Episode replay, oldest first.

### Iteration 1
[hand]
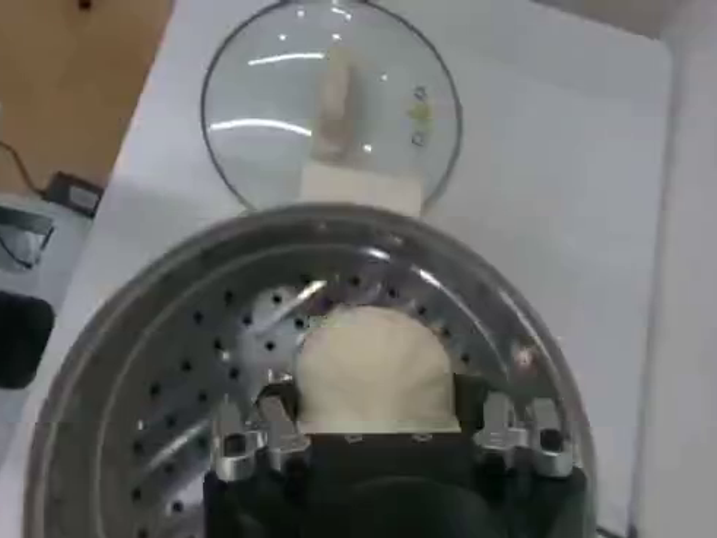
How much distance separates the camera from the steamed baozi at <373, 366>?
The steamed baozi at <373, 366> lies at roughly 18.8 cm from the camera.
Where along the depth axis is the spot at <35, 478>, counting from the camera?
The depth of the spot at <35, 478> is 22.9 cm.
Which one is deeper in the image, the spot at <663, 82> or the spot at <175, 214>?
Comparing how far the spot at <175, 214> and the spot at <663, 82> are from the camera, the farther is the spot at <663, 82>.
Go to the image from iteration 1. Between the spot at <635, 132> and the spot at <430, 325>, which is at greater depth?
Between the spot at <430, 325> and the spot at <635, 132>, the one that lies farther from the camera is the spot at <635, 132>.

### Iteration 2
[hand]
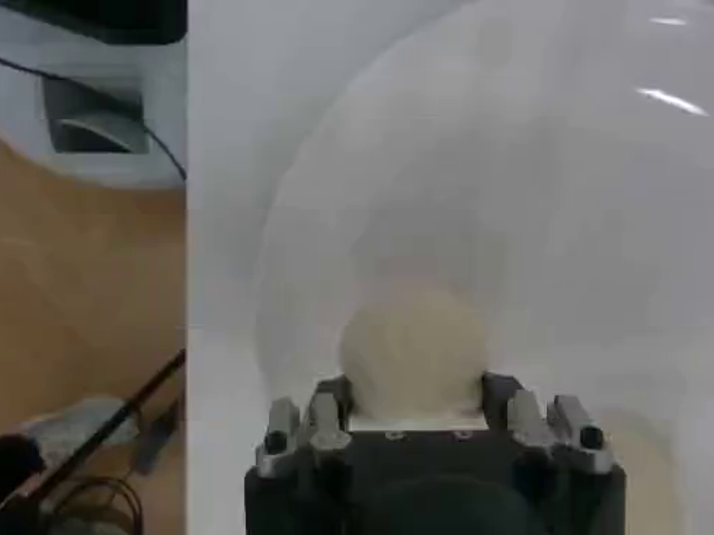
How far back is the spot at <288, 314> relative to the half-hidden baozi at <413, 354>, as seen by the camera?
With the half-hidden baozi at <413, 354> set to zero depth, the spot at <288, 314> sits at 5.5 cm.
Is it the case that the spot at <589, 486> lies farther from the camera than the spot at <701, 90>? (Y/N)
N
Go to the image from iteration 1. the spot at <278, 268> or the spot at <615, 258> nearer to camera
Measured from the camera, the closer of the spot at <278, 268> and the spot at <615, 258> is the spot at <278, 268>.

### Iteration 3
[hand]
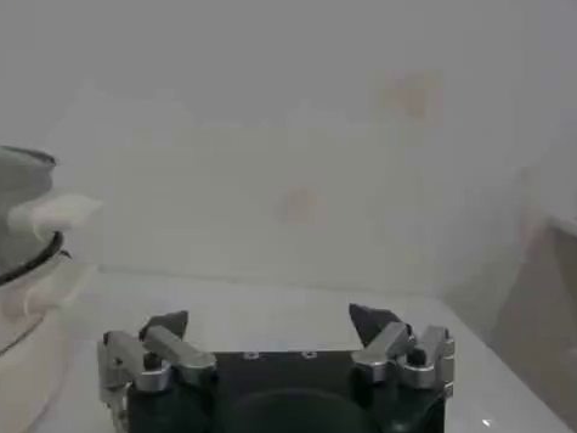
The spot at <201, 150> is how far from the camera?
The spot at <201, 150> appears at a camera distance of 59.2 cm.
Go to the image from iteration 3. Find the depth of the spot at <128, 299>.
The spot at <128, 299> is at a depth of 55.5 cm.
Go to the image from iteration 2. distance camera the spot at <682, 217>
The distance between the lens and the spot at <682, 217> is 22.2 cm.
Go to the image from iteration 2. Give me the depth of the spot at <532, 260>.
Measured from the camera, the spot at <532, 260> is 23.6 cm away.
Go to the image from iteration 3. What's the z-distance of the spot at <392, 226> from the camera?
Relative to the camera, the spot at <392, 226> sits at a depth of 64.5 cm.
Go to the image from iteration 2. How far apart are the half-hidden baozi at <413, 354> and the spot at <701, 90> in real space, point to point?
Measured point to point, the half-hidden baozi at <413, 354> and the spot at <701, 90> are 18.2 cm apart.
